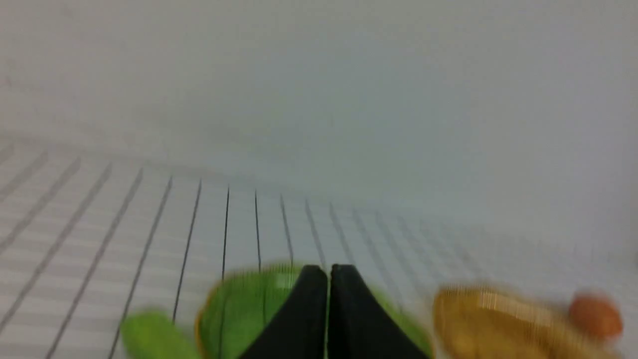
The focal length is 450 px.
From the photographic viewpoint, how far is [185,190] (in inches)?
25.42

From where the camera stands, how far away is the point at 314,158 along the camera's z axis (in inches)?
28.72

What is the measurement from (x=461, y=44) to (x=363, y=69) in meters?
0.147

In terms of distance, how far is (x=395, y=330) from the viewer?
83 millimetres

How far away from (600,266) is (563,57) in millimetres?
392

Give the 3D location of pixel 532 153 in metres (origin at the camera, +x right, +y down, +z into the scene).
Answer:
(0.363, -0.054, 0.779)

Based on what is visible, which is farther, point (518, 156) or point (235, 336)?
point (518, 156)

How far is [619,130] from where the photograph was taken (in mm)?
775

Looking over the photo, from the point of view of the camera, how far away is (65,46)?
601mm

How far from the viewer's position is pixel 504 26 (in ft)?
2.153

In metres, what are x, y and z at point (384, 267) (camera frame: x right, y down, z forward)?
(0.087, 0.113, 0.616)

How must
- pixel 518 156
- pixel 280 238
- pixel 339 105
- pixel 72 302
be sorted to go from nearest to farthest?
pixel 72 302 → pixel 280 238 → pixel 339 105 → pixel 518 156

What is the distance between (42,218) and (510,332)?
0.563 meters

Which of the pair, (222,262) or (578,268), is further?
(578,268)

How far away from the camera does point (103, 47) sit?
607 mm

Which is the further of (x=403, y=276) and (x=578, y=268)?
(x=578, y=268)

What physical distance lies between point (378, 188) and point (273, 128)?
213mm

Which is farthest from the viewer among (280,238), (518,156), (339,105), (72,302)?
(518,156)

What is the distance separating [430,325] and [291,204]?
0.900 feet

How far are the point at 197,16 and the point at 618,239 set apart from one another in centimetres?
89.5

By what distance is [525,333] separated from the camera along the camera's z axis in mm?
550

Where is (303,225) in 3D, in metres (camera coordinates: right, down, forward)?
(-0.025, 0.058, 0.654)

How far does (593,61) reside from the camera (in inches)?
27.59
